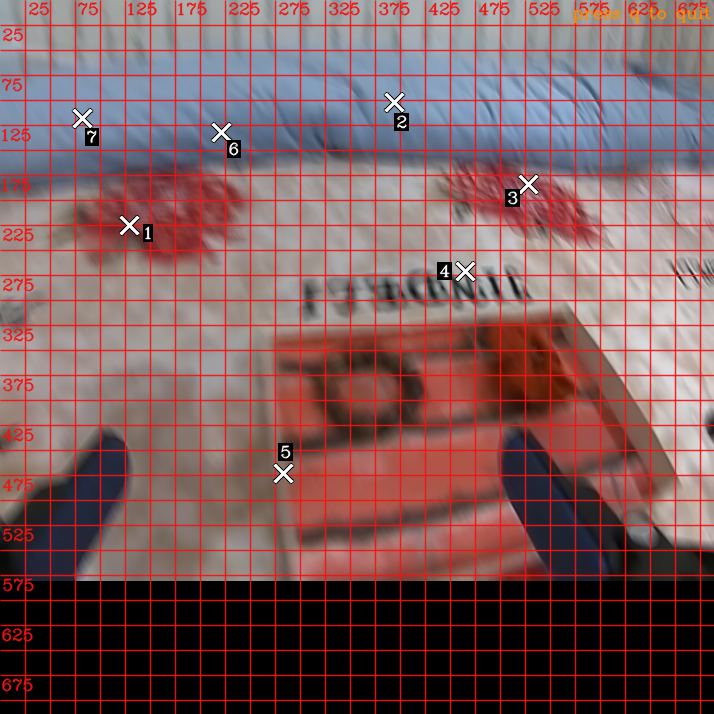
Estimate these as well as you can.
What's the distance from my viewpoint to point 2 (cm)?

75

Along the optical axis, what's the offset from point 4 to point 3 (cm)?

24

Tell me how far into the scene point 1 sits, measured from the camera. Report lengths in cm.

56

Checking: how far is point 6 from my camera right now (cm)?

68

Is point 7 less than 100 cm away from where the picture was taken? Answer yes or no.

yes

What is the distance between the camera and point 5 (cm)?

29

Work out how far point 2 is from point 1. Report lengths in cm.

49

